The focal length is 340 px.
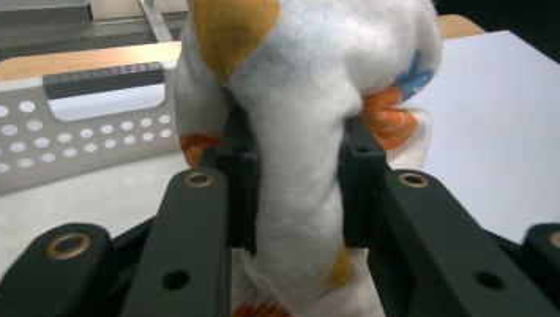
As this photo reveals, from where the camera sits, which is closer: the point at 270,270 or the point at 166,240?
the point at 166,240

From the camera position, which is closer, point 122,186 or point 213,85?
point 213,85

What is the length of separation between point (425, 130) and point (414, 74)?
0.062 ft

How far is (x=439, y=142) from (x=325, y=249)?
1.139 ft

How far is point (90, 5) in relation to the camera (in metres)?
1.511

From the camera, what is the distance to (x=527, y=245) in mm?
67

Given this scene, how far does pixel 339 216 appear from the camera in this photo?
3.50 inches

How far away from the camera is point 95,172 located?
0.884ft

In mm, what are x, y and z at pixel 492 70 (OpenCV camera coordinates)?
(319, -133, 529)

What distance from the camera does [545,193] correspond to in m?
0.374

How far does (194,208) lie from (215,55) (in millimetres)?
44

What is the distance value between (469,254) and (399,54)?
0.184 feet

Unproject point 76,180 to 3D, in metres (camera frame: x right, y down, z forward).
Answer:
(-0.161, 0.017, 0.261)

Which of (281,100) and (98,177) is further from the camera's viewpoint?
(98,177)

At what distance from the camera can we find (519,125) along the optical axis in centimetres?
44.9

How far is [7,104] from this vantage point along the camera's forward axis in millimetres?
207

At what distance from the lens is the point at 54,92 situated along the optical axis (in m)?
0.217
